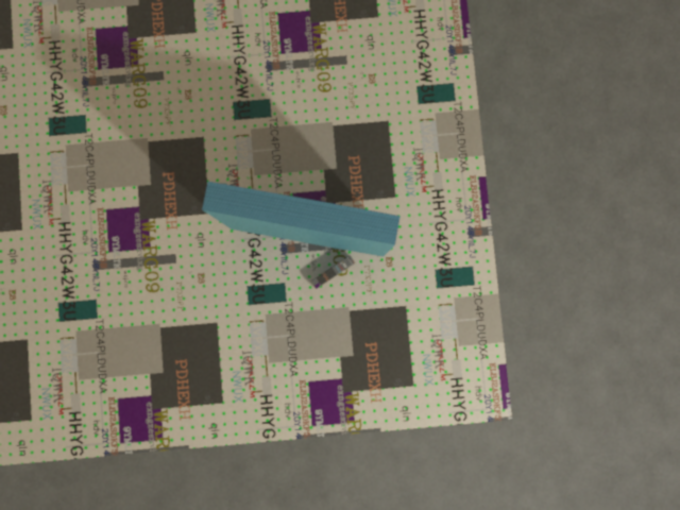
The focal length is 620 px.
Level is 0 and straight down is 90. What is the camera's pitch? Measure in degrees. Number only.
86

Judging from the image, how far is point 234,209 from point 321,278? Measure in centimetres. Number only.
20

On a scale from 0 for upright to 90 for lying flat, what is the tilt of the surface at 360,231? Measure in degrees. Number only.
90

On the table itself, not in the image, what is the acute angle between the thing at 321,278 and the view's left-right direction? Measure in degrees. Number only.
34

